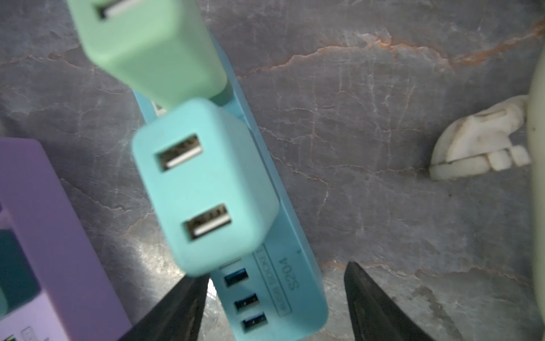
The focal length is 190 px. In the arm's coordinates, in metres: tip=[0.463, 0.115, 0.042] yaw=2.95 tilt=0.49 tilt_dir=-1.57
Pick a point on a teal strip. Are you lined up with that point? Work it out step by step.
Teal strip: at (294, 266)
Spot straight below the gripper: (272, 274)
Gap right in the picture ≈ 0.010 m
Gap up in the picture ≈ 0.004 m
Picture right, in the arm's axes = (cos(yaw), sin(yaw)) = (cos(2.95), sin(2.95)) = (-0.982, 0.190)
Picture up, in the arm's axes = (-sin(yaw), cos(yaw)) = (-0.190, -0.982)
Move = gap right × picture right + gap up × picture up = 0.010 × (-0.982, 0.190) + 0.004 × (-0.190, -0.982) = (-0.011, -0.002) m
Target = tip + move = (0.463, 0.115) + (-0.011, -0.002) = (0.452, 0.113) m
Length of the move = √((-0.011)² + (-0.002)²) = 0.011 m
Lined up (within 0.02 m)? 0.011 < 0.02, so yes
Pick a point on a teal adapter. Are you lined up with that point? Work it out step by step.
Teal adapter: at (203, 189)
Spot straight below the gripper: (272, 274)
Gap right in the picture ≈ -0.012 m
Gap up in the picture ≈ 0.043 m
Picture right, in the arm's axes = (cos(yaw), sin(yaw)) = (cos(2.95), sin(2.95)) = (-0.982, 0.190)
Picture up, in the arm's axes = (-sin(yaw), cos(yaw)) = (-0.190, -0.982)
Move = gap right × picture right + gap up × picture up = -0.012 × (-0.982, 0.190) + 0.043 × (-0.190, -0.982) = (0.004, -0.045) m
Target = tip + move = (0.463, 0.115) + (0.004, -0.045) = (0.467, 0.070) m
Length of the move = √(0.004² + (-0.045)²) = 0.045 m
Lined up (within 0.02 m)? 0.045 ≥ 0.02, so no
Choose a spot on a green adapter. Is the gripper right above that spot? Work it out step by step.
Green adapter: at (148, 44)
Spot straight below the gripper: (272, 274)
Gap right in the picture ≈ -0.024 m
Gap up in the picture ≈ 0.076 m
Picture right, in the arm's axes = (cos(yaw), sin(yaw)) = (cos(2.95), sin(2.95)) = (-0.982, 0.190)
Picture up, in the arm's axes = (-sin(yaw), cos(yaw)) = (-0.190, -0.982)
Move = gap right × picture right + gap up × picture up = -0.024 × (-0.982, 0.190) + 0.076 × (-0.190, -0.982) = (0.009, -0.079) m
Target = tip + move = (0.463, 0.115) + (0.009, -0.079) = (0.472, 0.036) m
Length of the move = √(0.009² + (-0.079)²) = 0.080 m
Lined up (within 0.02 m)? 0.080 ≥ 0.02, so no
